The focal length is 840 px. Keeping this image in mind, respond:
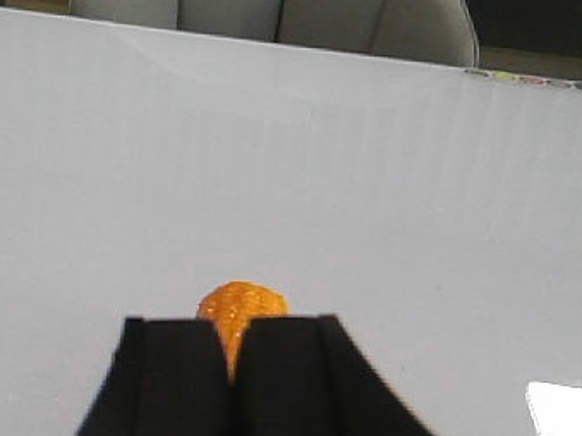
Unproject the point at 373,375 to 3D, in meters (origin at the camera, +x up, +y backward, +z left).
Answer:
(-0.018, -0.099, -0.009)

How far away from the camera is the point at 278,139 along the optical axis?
674 mm

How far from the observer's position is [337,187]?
61.0cm

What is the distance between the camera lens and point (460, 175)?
2.168ft

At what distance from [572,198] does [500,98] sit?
0.21 meters

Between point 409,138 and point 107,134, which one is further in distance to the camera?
point 409,138

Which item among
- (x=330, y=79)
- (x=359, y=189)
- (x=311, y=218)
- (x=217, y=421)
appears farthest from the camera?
(x=330, y=79)

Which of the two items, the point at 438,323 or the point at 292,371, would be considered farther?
the point at 438,323

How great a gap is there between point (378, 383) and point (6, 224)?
43.9cm

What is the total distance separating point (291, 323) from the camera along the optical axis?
0.11 metres

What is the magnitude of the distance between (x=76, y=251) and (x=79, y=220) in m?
0.04

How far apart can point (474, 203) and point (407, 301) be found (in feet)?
0.51

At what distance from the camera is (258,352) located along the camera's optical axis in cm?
10.5

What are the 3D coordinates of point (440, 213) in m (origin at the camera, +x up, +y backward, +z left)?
(0.004, -0.598, -0.103)

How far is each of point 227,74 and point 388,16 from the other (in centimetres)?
28.0

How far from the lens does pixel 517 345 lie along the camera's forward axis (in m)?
0.47

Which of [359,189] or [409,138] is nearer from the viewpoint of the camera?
[359,189]

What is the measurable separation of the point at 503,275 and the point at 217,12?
2.027 feet

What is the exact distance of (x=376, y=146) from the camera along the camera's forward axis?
68.9 centimetres

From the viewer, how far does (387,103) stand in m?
0.79

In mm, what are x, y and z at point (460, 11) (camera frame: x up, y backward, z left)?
(235, -968, -192)

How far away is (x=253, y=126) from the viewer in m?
0.69

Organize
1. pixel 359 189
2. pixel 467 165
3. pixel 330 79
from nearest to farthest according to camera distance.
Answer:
pixel 359 189, pixel 467 165, pixel 330 79
